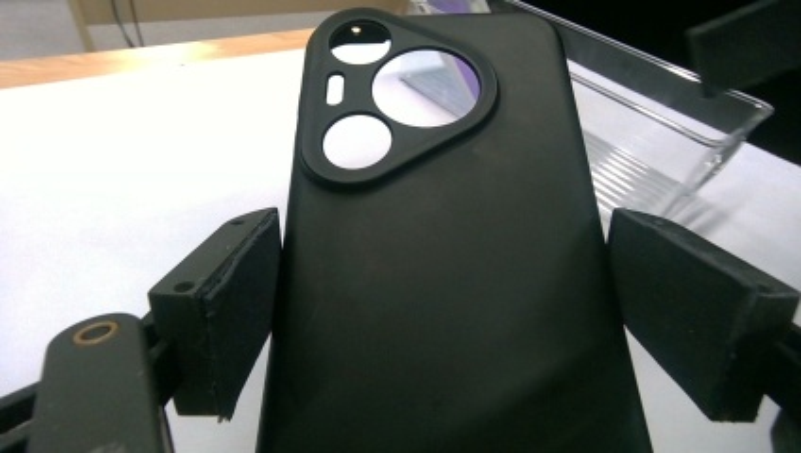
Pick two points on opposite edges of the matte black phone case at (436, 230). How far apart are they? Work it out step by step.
Physical size ≈ 6.7 cm
Endpoints: (287, 230), (599, 231)
Apparent size = √((599 - 287)² + (231 - 230)²) = 312 px
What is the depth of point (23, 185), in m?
0.23
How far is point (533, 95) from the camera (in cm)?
10.3
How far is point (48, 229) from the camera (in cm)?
20.7
